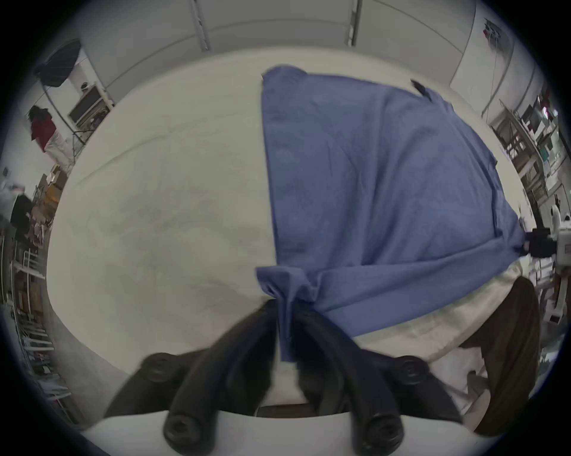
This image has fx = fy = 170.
Estimate the distance between the camera and pixel (182, 288). A rough figure will do. around 0.13 meters
what depth is pixel (223, 151) at
A rough figure will do. around 0.16 meters
How far away from the viewer does pixel (284, 154) sit? A rough figure will do. around 0.19 meters
Say which is more distant from the camera: pixel (314, 263) or pixel (381, 135). pixel (381, 135)
